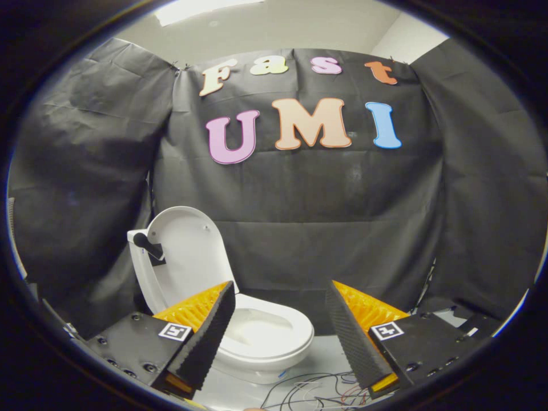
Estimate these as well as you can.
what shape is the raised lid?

the raised lid is a rounded oval.

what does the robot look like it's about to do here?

it looks like the gripper is getting ready to do something with the toilet, though it isn't holding anything yet.

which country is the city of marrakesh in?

morocco

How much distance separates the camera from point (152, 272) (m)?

0.397

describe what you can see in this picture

a two-fingered gripper with yellow and black fingers reaches toward a white toilet with its lid up. black fabric hangs behind it, with colorful letters stuck on it in two rows. some thin wires lie on the floor near the front.

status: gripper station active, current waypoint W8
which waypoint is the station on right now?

the station is on waypoint W8.

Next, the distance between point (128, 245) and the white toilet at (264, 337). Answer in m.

0.701

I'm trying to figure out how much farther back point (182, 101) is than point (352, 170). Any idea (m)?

0.150

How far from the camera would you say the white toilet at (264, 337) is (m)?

0.392

